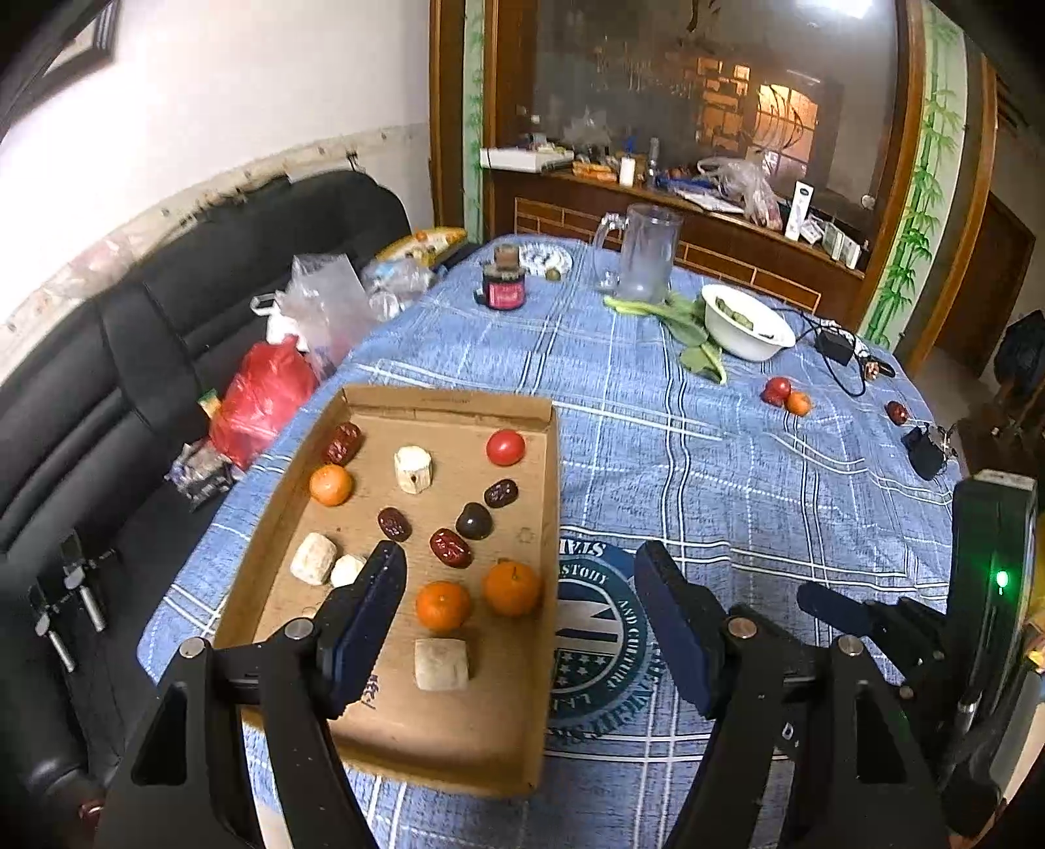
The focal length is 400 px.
(1) how wide would u say the orange at pixel [509, 585] is
Round it.
Solution: Maybe 4 cm.
(2) Which is the more faraway one, the tomato at pixel [506, 446] or the cardboard tray?
Solution: the tomato
